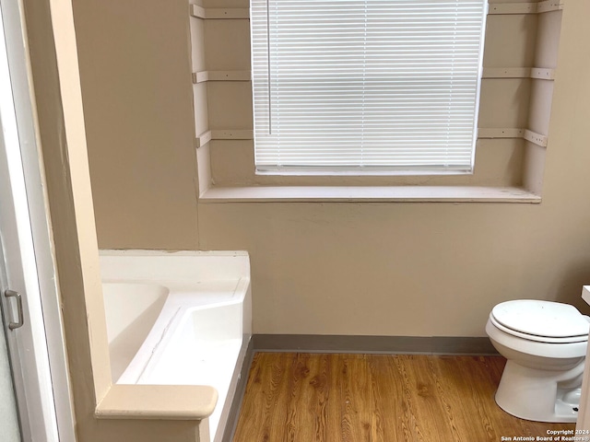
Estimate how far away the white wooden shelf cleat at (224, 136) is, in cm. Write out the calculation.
Opposite edges: (195, 140), (252, 131)
Real size ~ 29.0 cm
Size in pixels = sqrt((252 - 195)**2 + (140 - 131)**2) = 58 px
Focal length ~ 560 px
Distance = focal length * real size / size in pixels = 560 * 29.0 / 58 = 280.0 cm
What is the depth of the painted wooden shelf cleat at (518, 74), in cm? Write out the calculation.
Opposite edges: (482, 72), (554, 74)
Real size ~ 34.6 cm
Size in pixels = sqrt((554 - 482)**2 + (74 - 72)**2) = 72 px
Distance = focal length * real size / size in pixels = 560 * 34.6 / 72 = 269.1 cm
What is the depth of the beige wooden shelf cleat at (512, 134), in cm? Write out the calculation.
Opposite edges: (477, 130), (547, 140)
Real size ~ 35.1 cm
Size in pixels = sqrt((547 - 477)**2 + (140 - 130)**2) = 71 px
Distance = focal length * real size / size in pixels = 560 * 35.1 / 71 = 276.8 cm
